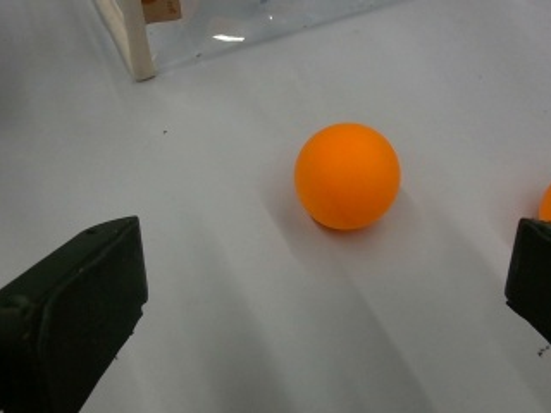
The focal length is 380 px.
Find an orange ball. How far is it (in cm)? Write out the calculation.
Location: (346, 167)
Edge pixels: (295, 177), (400, 177)
Apparent span = 400 - 295 = 105 px
True span ≈ 3.8 cm
Depth = focal length × true span / apparent span = 380 × 3.8 / 105 = 13.8 cm
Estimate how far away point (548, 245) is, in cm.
7.9
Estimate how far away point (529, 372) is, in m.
0.13
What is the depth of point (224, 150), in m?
0.17
